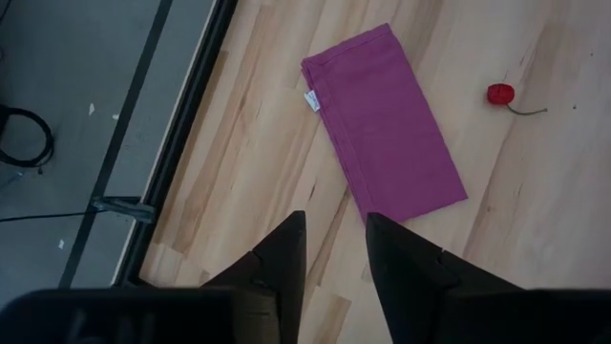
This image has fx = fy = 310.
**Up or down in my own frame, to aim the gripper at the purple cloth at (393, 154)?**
down

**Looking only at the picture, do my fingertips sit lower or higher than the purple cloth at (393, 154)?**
lower

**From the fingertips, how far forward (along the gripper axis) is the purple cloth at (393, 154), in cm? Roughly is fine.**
25 cm

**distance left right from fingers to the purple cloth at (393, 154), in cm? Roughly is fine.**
9 cm right

